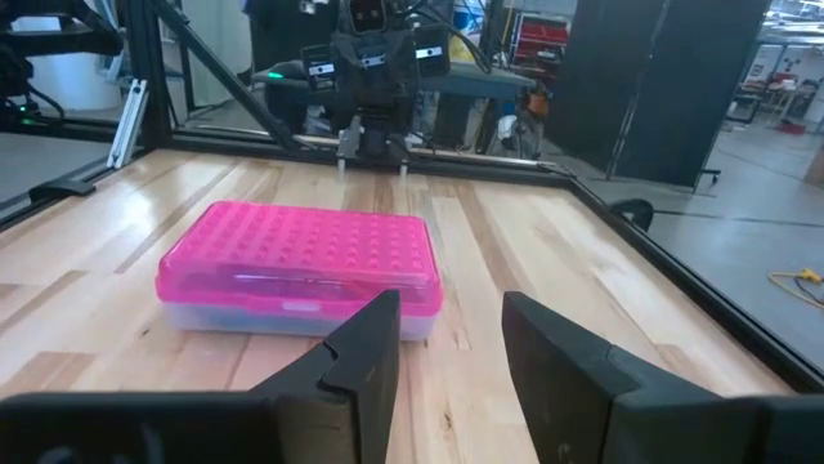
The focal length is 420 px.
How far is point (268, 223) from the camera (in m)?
0.359
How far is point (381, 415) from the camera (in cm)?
7.8
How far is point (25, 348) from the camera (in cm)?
28.6
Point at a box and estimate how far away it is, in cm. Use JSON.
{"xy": [273, 270], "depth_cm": 30.1}
